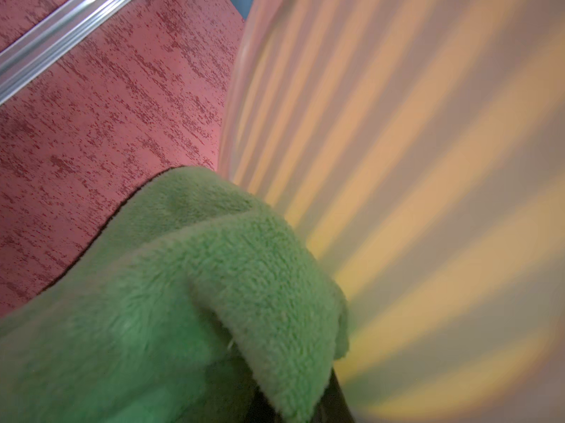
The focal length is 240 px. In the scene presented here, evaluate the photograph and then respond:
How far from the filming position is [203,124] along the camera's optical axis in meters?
0.56

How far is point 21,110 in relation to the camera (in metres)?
0.47

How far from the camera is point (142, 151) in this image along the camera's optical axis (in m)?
0.54

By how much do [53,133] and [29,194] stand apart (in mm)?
120

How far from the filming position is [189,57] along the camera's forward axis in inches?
21.29

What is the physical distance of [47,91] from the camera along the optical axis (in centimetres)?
48.1

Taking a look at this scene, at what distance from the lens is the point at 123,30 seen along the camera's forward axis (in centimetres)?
50.2

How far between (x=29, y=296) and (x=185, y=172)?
2.126ft

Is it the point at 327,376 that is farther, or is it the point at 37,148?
the point at 37,148

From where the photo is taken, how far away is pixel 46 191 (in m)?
0.50

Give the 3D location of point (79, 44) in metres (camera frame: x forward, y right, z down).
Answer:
(0.486, -0.392, -0.305)

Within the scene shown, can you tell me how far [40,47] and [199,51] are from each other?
27.1 centimetres

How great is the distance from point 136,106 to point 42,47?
156 millimetres

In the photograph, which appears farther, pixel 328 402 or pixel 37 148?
pixel 37 148

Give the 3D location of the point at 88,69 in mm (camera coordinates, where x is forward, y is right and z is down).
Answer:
(494, -382, -263)

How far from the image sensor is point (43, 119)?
1.588 ft

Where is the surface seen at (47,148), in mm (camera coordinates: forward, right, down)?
(491, -454, -116)

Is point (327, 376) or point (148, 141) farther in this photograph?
point (148, 141)

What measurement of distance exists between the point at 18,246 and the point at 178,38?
1.662 feet

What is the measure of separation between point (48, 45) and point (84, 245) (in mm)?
356

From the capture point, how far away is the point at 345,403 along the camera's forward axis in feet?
0.20
